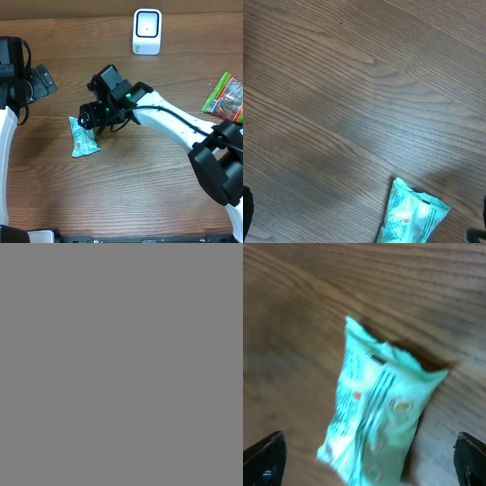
Operator: Please say distance from gripper finger tip until the packet at (375, 422).
Robot: Approx. 48 mm
